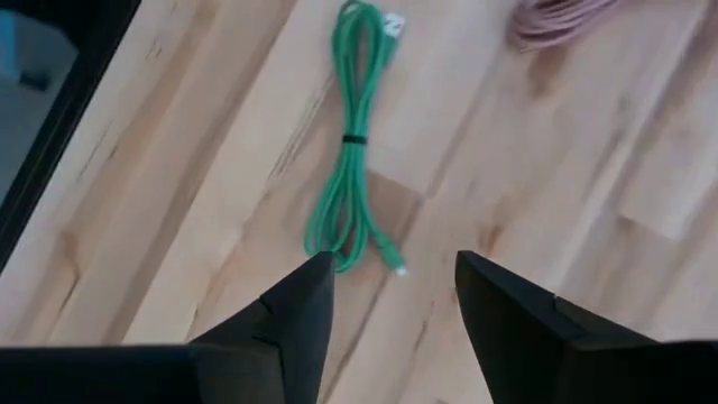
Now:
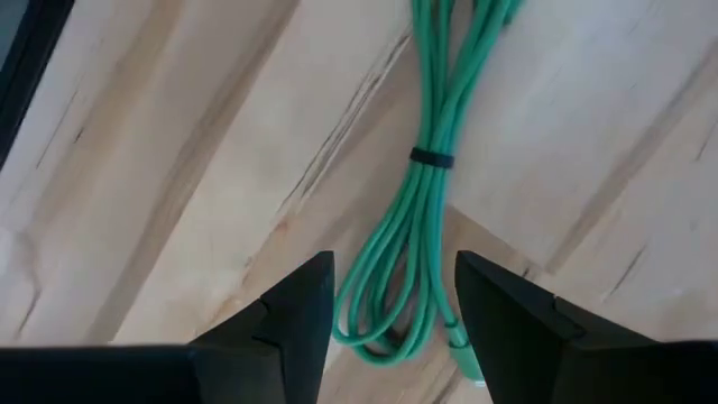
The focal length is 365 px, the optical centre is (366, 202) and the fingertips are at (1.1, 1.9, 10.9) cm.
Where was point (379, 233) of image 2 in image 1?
[327, 192]
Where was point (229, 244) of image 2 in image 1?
[230, 214]
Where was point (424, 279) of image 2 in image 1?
[358, 215]
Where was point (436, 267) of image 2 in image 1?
[364, 203]
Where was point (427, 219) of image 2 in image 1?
[356, 179]
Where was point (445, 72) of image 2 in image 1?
[356, 84]
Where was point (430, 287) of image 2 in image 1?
[362, 218]
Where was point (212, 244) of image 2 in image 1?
[218, 216]
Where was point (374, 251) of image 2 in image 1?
[325, 203]
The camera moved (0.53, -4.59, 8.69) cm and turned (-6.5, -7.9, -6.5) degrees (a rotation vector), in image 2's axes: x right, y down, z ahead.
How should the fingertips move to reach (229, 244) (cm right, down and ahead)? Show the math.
In image 1: (230, 214)
Lens distortion: small
Without the rotation = (230, 214) rotated by (6.5, 7.9, 6.5) degrees = (286, 161)
Disparity in y = 161 - 244 = -83 px
Pixels from centre = 161 - 202 = -41 px
Depth = (focal length * move down - pixels from centre * move ahead) / disparity = (365 * (-4.59) - (-41) * 8.69) / (-83) = (-1675.35 - (-356.29)) / (-83) = -1319.06 / (-83) = 15.9 cm
Right of the camera = (x - centre x) * depth / focal length = (229 - 366) * 15.9 / 365 = -6.0 cm
Down from the camera = (y - centre y) * depth / focal length = (244 - 202) * 15.9 / 365 = 1.8 cm
From the fingertips = (right, down, depth) - fingertips = (-6.0, 1.8, 15.9) - (1.1, 1.9, 10.9) = (-7.1, -0.1, 5.0) cm
Would the fingertips close on that exact spot? no
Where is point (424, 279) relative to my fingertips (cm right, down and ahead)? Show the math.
In image 1: (358, 215)
Lens distortion: small
Without the rotation = (358, 215) rotated by (6.5, 7.9, 6.5) degrees = (409, 175)
Disparity in y = 175 - 279 = -104 px
Pixels from centre = 175 - 202 = -27 px
Depth = (focal length * move down - pixels from centre * move ahead) / disparity = (365 * (-4.59) - (-27) * 8.69) / (-104) = (-1675.35 - (-234.63)) / (-104) = -1440.72 / (-104) = 13.9 cm
Right of the camera = (x - centre x) * depth / focal length = (424 - 366) * 13.9 / 365 = 2.2 cm
Down from the camera = (y - centre y) * depth / focal length = (279 - 202) * 13.9 / 365 = 2.9 cm
From the fingertips = (right, down, depth) - fingertips = (2.2, 2.9, 13.9) - (1.1, 1.9, 10.9) = (1.1, 1.0, 3.0) cm
Would the fingertips close on that exact spot? no
